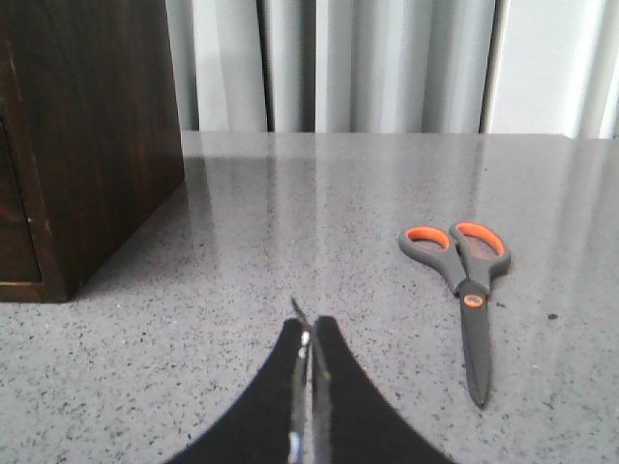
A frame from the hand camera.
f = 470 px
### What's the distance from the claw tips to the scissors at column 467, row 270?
Close to 23.2 cm.

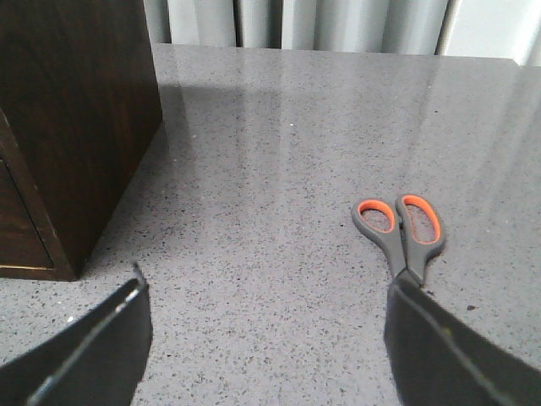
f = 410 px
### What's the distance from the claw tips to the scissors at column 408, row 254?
Close to 24.7 cm.

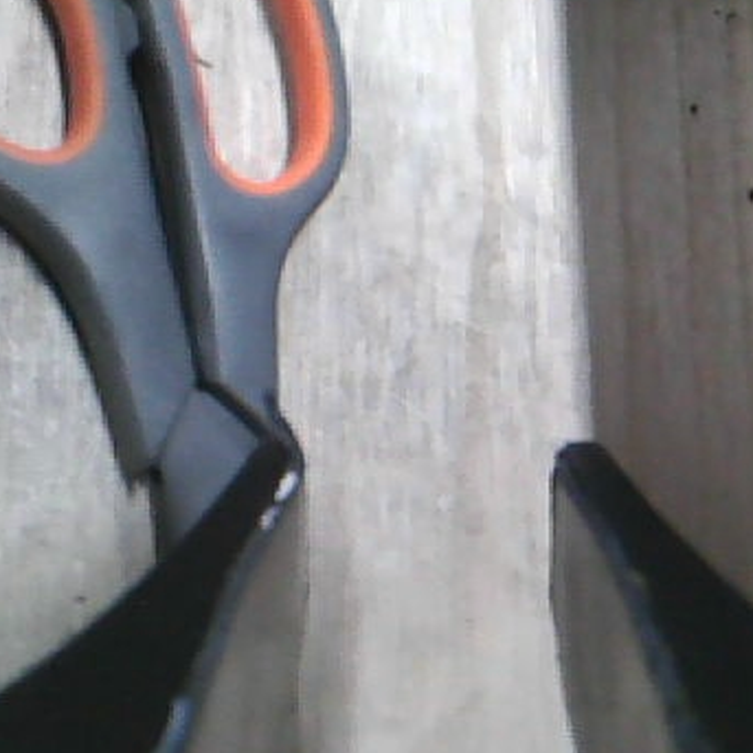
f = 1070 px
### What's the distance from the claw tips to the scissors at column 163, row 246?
Close to 7.5 cm.

